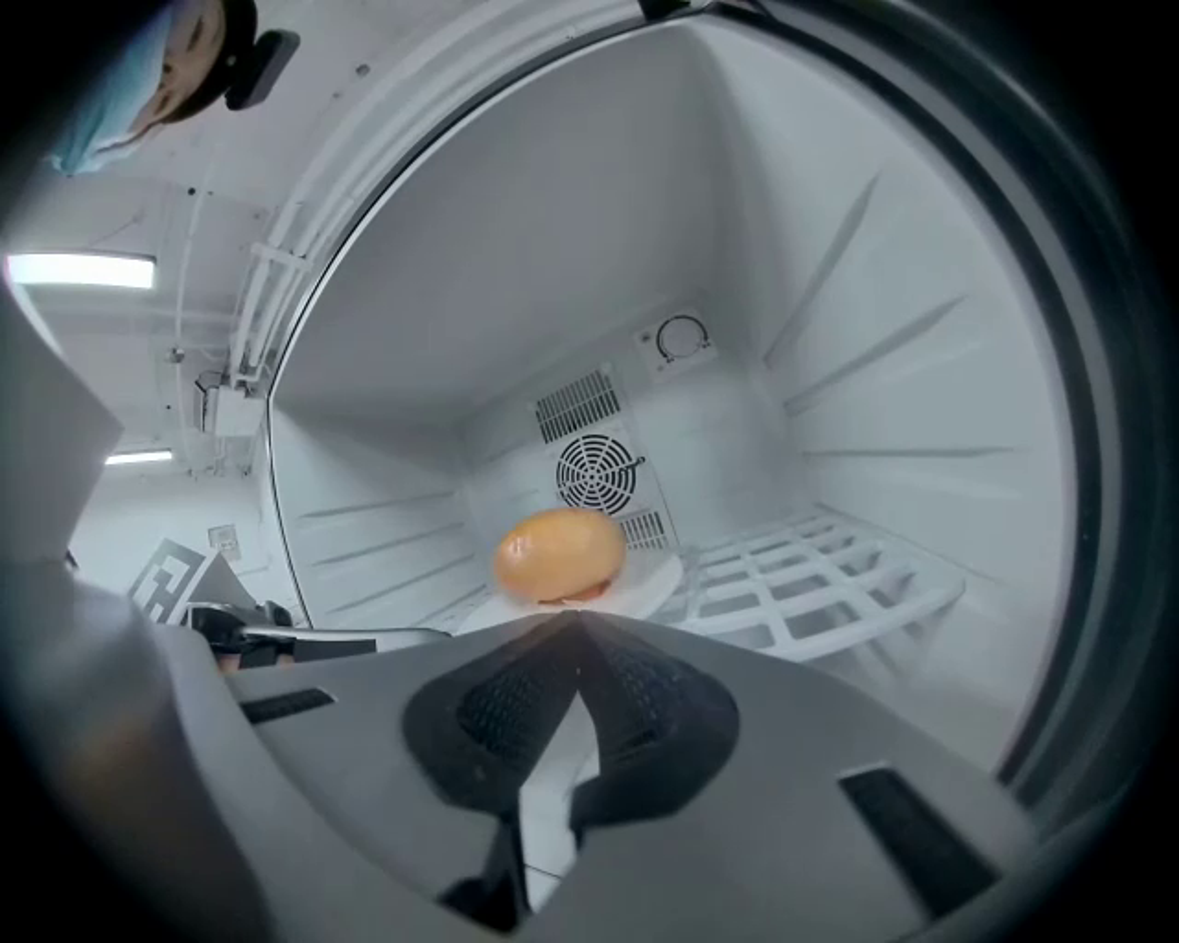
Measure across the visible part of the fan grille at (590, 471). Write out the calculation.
Physical size ≈ 8.2 cm
Opposite edges: (557, 463), (635, 482)
Size in the image = √((635 − 557)² + (482 − 463)²) = 80 px
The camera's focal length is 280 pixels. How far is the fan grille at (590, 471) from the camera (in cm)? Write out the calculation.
Distance from the camera = focal length × physical size / size in the image = 280 × 8.2 / 80 = 28.7 cm
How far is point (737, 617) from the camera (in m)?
0.102
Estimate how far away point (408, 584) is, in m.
0.231
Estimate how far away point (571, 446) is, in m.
0.277
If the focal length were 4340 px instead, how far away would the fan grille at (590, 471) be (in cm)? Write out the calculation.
Distance from the camera = focal length × physical size / size in the image = 4340 × 8.2 / 80 = 444.9 cm
